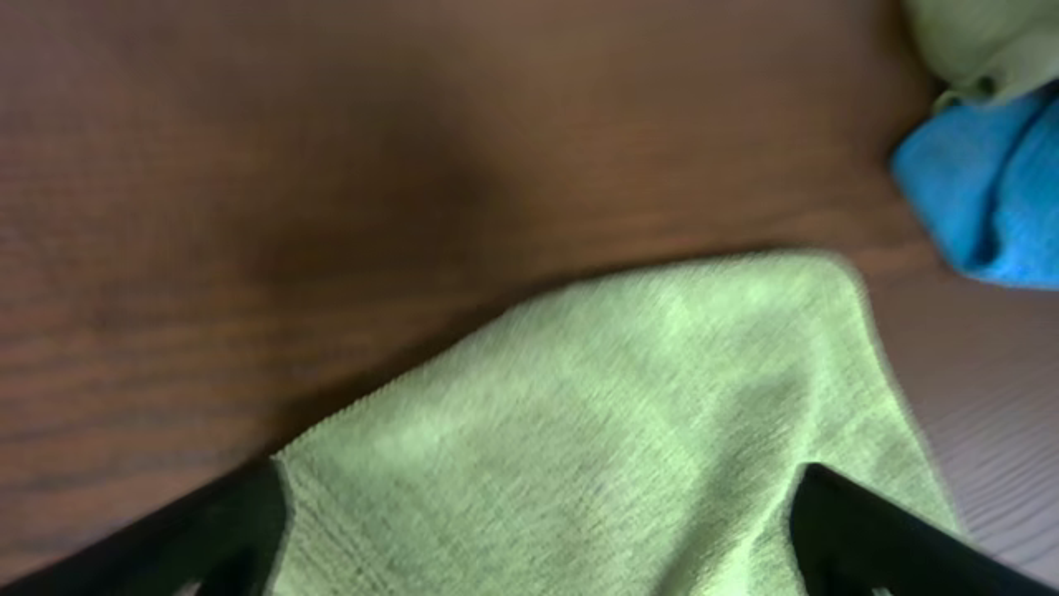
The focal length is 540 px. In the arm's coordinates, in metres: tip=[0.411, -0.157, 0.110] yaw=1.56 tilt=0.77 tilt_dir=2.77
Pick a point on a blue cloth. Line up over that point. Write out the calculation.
Blue cloth: pixel (993, 189)
Where the gripper would land: (428, 462)
Gap right in the image ≈ 0.339 m
Gap up in the image ≈ 0.164 m
Image right, in the arm's axes = (cos(yaw), sin(yaw)) = (cos(1.56), sin(1.56)) = (0.011, 1.000)
Image up, in the arm's axes = (-sin(yaw), cos(yaw)) = (-1.000, 0.011)
Move = gap right × image right + gap up × image up = 0.339 × (0.011, 1.000) + 0.164 × (-1.000, 0.011) = (-0.160, 0.341) m
New position = tip + move = (0.411, -0.157) + (-0.160, 0.341) = (0.251, 0.184) m
Length of the move = √((-0.160)² + 0.341²) = 0.377 m
Lined up already (within 0.02 m)? 0.377 ≥ 0.02, so no
